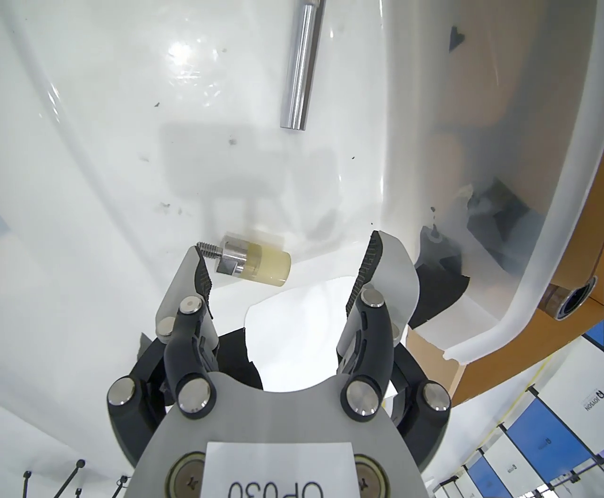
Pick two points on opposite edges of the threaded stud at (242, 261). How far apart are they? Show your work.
Physical size ≈ 2.4 cm
Opposite edges: (239, 277), (247, 240)
Apparent size = sqrt((247 - 239)^2 + (277 - 240)^2) = 38 px
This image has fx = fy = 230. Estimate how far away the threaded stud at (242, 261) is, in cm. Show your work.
Distance = focal length * physical size / apparent size = 230 * 2.4 / 38 = 14.5 cm
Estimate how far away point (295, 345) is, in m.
0.221
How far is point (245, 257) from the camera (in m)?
0.137
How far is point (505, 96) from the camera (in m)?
0.073
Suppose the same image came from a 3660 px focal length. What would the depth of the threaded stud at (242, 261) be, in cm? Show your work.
Distance = focal length * physical size / apparent size = 3660 * 2.4 / 38 = 231.2 cm
